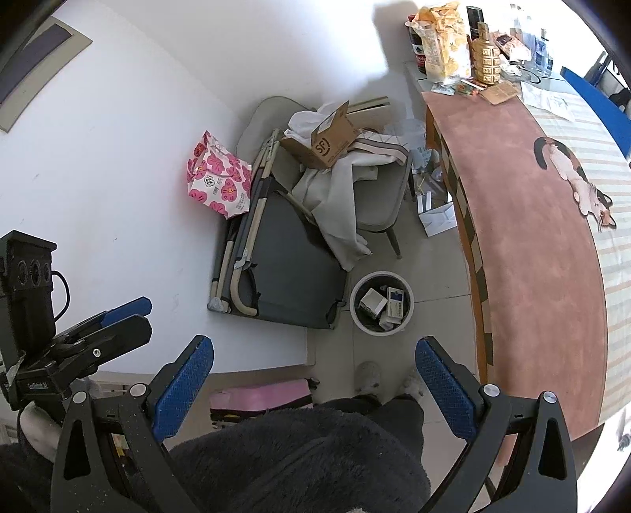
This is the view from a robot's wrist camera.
Could you tell me how far apart pixel column 137, row 302 and pixel column 445, row 378 really are (centimeters)? Reply in plain English.
Straight-line distance, pixel column 137, row 302 to pixel column 445, row 378: 24.8 cm.
How far back from the lens is pixel column 137, row 302 (centimeters)? Use a full sentence.
The distance between the lens and pixel column 137, row 302 is 18.7 cm.
Depth reading at pixel column 337, row 388 (centimeters)? Use a full sentence.
From the viewpoint of this photo, pixel column 337, row 388 is 106.8 cm away.
